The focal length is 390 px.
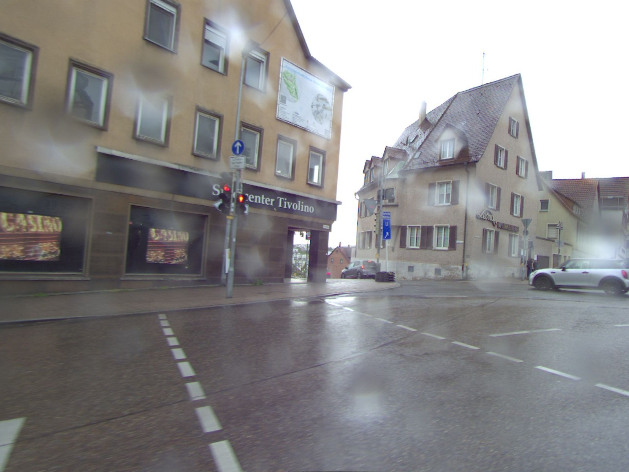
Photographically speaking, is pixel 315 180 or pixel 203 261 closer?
pixel 203 261

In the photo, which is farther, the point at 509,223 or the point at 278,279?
the point at 509,223

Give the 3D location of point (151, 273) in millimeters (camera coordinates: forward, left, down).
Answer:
(12546, 5118, 1126)

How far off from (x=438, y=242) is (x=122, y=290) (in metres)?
22.5

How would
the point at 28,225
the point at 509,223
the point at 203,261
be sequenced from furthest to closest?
the point at 509,223 → the point at 203,261 → the point at 28,225

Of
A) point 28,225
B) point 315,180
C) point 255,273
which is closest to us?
point 28,225

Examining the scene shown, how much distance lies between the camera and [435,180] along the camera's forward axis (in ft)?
94.8

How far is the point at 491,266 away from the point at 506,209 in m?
4.91

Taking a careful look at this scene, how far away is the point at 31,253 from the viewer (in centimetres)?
1051

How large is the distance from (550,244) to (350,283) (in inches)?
1159

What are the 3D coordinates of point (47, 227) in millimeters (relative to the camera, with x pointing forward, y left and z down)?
(10730, 7041, -213)

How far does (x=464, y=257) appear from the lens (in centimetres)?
2651

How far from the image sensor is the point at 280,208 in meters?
15.8

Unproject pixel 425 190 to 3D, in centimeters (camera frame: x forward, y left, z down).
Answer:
(2946, -859, -335)

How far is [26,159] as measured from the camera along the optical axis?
1020cm

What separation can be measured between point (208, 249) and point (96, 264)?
3424mm

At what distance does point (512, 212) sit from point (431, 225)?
744 centimetres

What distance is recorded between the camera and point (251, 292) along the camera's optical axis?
1118cm

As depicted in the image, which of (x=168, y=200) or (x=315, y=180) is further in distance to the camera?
(x=315, y=180)

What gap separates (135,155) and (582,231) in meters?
48.1

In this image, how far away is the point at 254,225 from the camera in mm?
14559

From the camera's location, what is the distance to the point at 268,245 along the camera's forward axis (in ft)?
51.4

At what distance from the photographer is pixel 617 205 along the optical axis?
1949 inches
